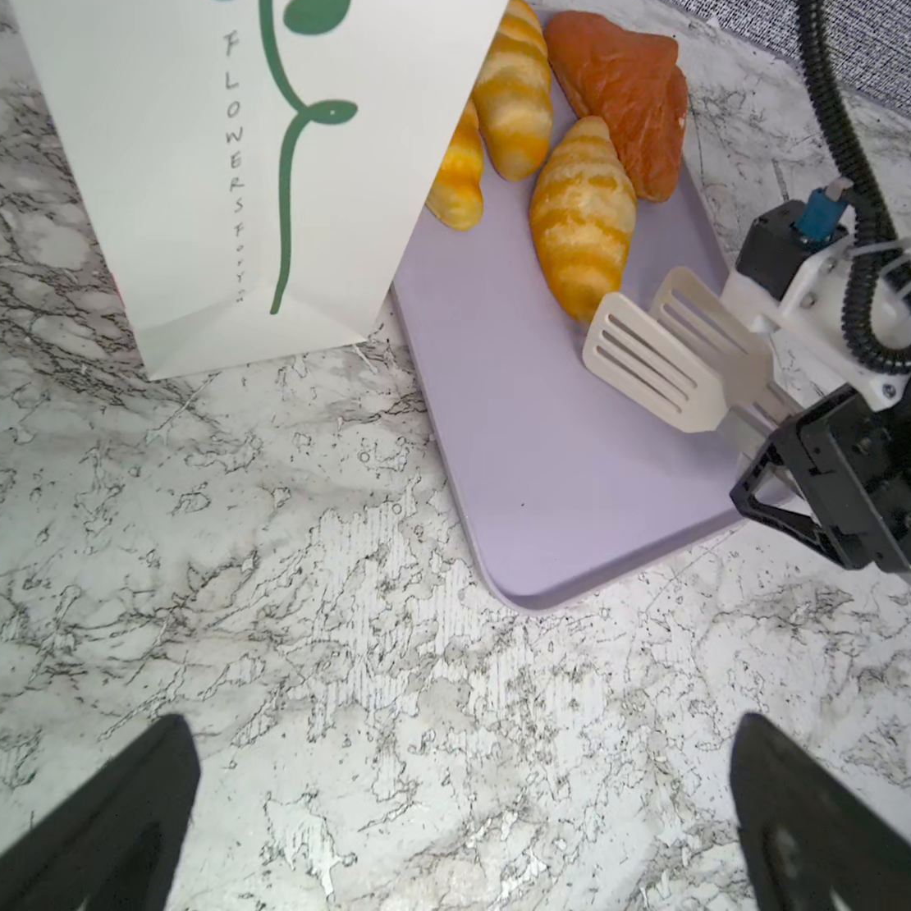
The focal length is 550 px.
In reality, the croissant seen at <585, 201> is 65 mm wide.
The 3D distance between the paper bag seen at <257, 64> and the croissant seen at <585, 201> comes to 237 mm.
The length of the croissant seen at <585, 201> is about 126 mm.
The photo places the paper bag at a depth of 138 mm.
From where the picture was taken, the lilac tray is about 335 mm away.
